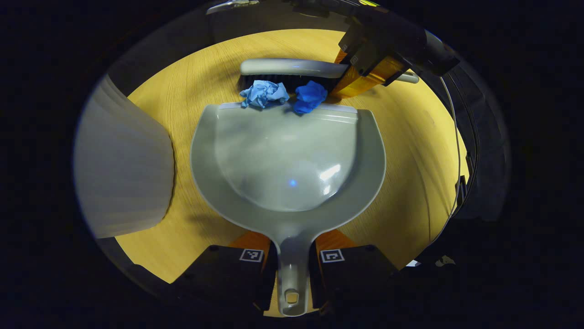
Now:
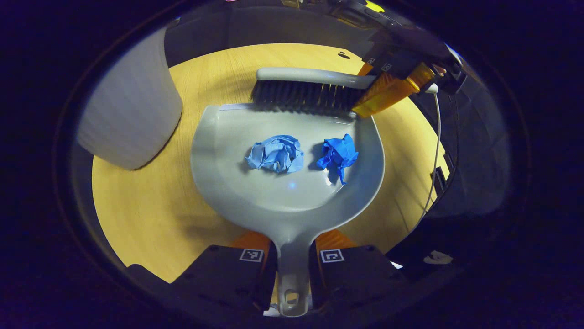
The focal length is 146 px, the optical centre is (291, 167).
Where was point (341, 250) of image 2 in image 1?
on the gripper
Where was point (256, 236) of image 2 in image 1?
on the gripper
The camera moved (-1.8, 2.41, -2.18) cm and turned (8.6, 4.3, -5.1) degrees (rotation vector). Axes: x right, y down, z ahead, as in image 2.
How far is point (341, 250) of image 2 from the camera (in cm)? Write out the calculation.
In image 1: it moves with the camera, so can't triangulate
Estimated depth ~ 7.5 cm
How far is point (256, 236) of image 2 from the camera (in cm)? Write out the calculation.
In image 1: it moves with the camera, so can't triangulate
Estimated depth ~ 10.7 cm
